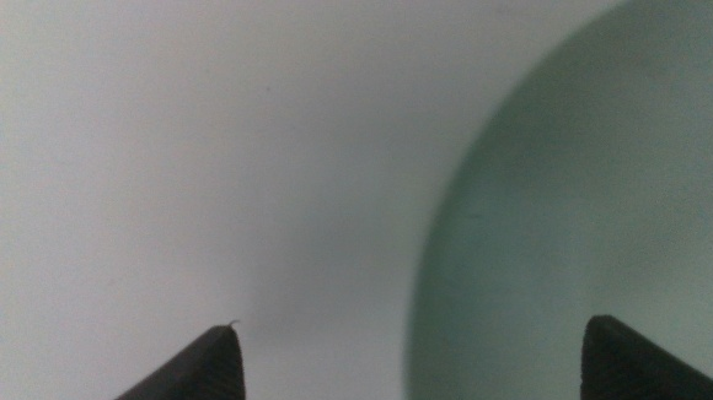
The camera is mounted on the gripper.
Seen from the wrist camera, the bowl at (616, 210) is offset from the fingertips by 57 millimetres to the right.
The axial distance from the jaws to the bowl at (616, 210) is 44 millimetres.
